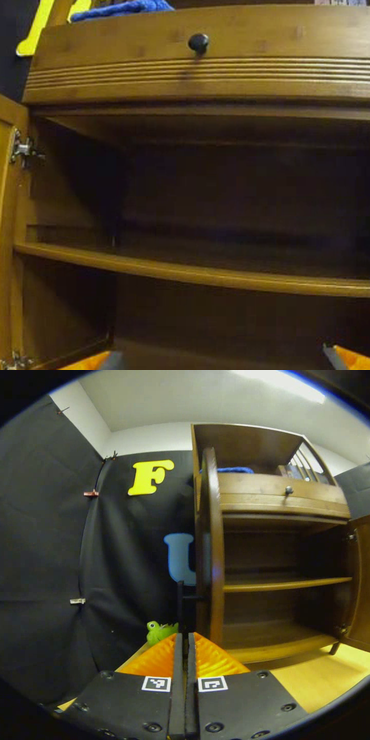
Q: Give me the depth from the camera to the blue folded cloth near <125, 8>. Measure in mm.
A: 588
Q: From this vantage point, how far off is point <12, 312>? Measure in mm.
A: 535
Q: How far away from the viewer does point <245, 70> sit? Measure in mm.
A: 465
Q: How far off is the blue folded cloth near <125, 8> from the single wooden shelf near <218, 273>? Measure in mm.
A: 480
